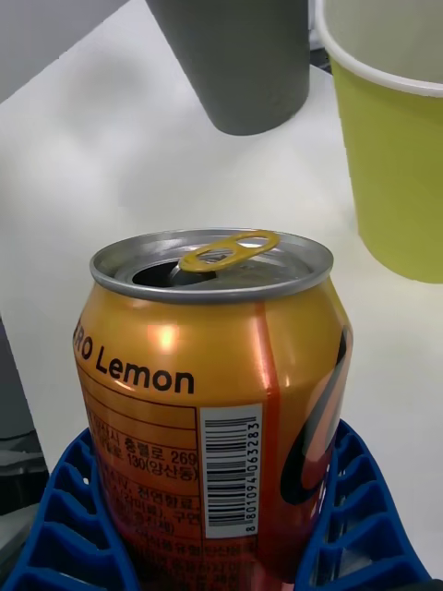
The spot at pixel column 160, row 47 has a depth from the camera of 74.8 cm.
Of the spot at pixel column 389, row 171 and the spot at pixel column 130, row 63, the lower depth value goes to the spot at pixel column 389, row 171.
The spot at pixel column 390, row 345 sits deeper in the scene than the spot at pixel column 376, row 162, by 9.0 cm.
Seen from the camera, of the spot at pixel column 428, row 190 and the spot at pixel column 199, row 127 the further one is the spot at pixel column 199, row 127.
